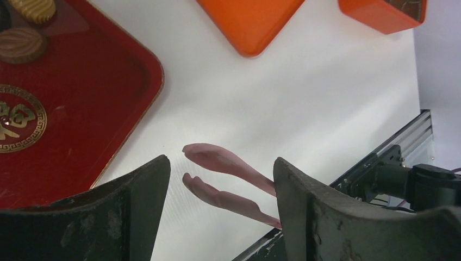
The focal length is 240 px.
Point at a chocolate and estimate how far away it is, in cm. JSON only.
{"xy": [23, 42], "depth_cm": 18.4}
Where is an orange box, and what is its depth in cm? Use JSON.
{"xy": [375, 13], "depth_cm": 39.9}
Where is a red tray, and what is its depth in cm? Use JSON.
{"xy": [88, 88], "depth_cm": 22.0}
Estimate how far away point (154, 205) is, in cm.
11.8
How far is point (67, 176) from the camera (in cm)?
21.5
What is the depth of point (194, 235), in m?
0.290
